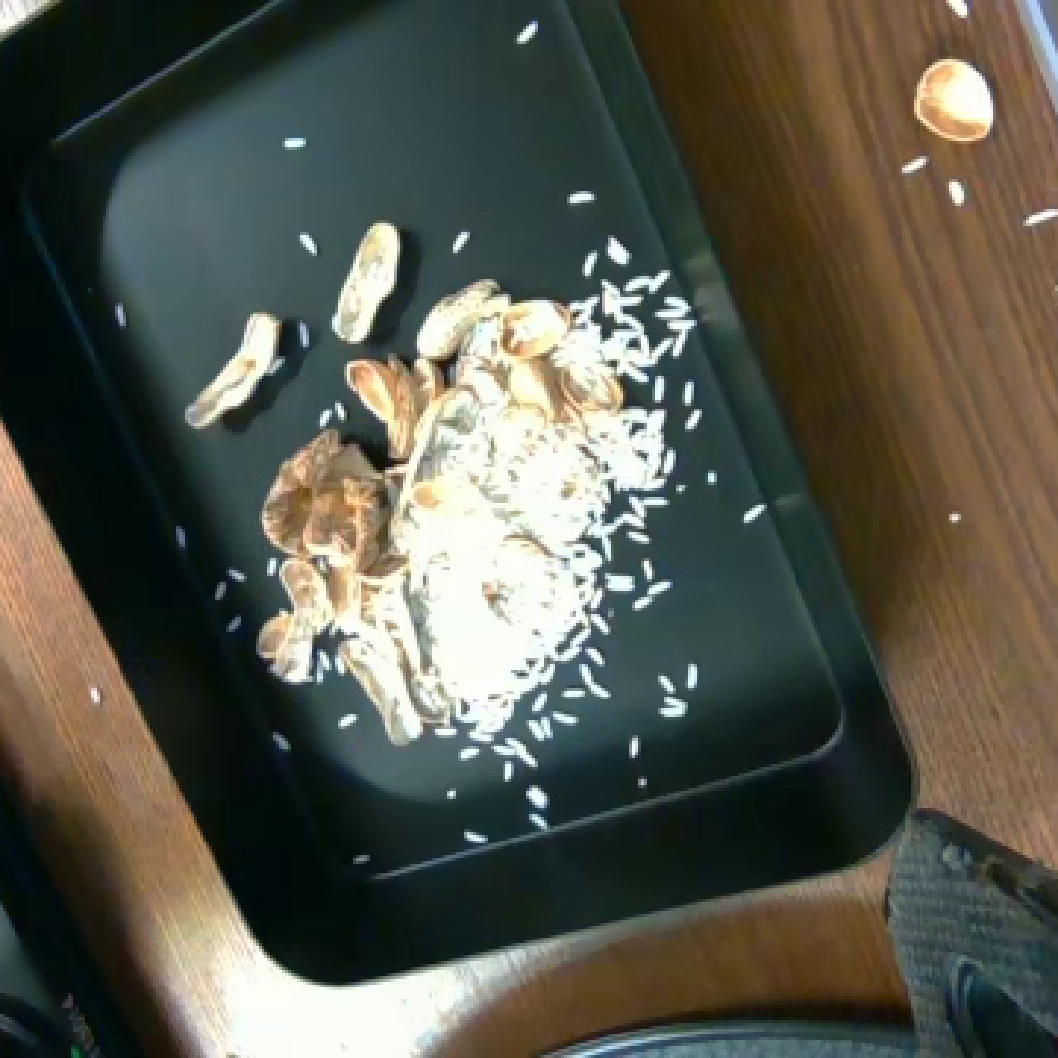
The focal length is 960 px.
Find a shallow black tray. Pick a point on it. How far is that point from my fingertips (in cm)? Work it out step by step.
Where the fingertips would meet: pixel (424, 869), depth ≈ 9.5 cm
Shallow black tray: pixel (101, 186), depth ≈ 27.8 cm
Ahead = object depth − fingertip depth = 27.8 − 9.5 = 18.3 cm
Right of the fingertips ≈ -9.7 cm
Down from the fingertips ≈ -13.5 cm
Total distance = √(ahead² + right² + down²) = √(18.3² + (-9.7)² + (-13.5)²) = 24.7 cm
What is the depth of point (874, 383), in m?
0.242
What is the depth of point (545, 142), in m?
0.246
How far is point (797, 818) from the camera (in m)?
0.254
